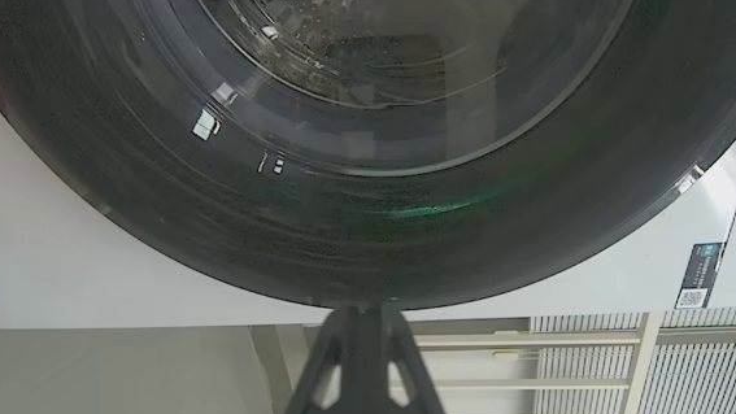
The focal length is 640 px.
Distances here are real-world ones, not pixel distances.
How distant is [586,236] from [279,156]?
0.209m

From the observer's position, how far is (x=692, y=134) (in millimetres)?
371

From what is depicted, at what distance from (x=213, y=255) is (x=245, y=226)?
0.099 ft

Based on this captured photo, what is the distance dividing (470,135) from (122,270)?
0.289m

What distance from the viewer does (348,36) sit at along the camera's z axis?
41.7cm

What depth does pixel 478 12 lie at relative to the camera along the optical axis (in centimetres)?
39.0

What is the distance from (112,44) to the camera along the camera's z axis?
14.75 inches

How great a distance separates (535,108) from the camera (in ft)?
1.308

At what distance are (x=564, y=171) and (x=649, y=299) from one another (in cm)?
16.7

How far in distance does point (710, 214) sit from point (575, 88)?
0.159 meters

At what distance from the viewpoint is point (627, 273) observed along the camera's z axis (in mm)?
484

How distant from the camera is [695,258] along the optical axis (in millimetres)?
479

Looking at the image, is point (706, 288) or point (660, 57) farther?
point (706, 288)

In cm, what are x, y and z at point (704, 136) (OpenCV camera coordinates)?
(19.6, -4.1, 37.0)

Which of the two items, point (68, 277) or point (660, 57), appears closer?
point (660, 57)

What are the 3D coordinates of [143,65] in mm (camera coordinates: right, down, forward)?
(-138, -87, 391)

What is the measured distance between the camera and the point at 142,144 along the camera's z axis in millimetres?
393

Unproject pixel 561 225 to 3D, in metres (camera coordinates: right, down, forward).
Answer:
(0.125, 0.012, 0.411)

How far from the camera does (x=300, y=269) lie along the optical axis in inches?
17.17

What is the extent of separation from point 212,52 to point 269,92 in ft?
0.148
